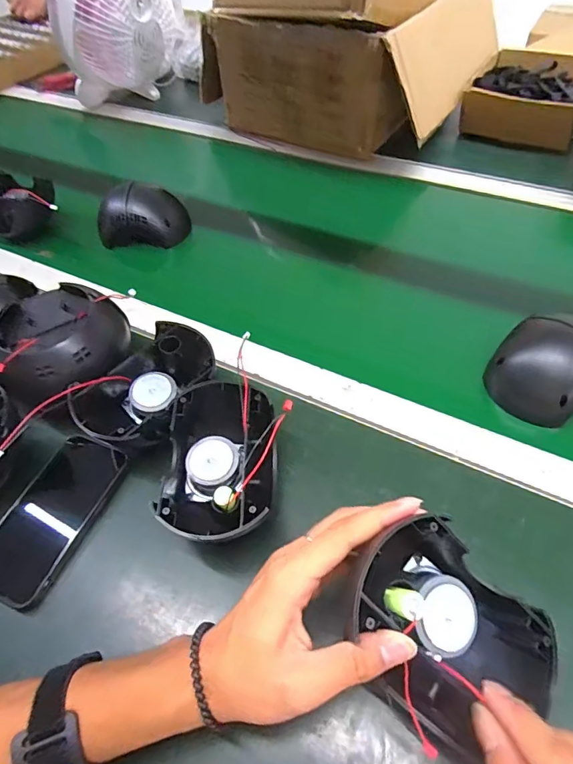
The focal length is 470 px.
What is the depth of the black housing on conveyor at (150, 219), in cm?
64.4
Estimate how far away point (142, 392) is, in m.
0.405
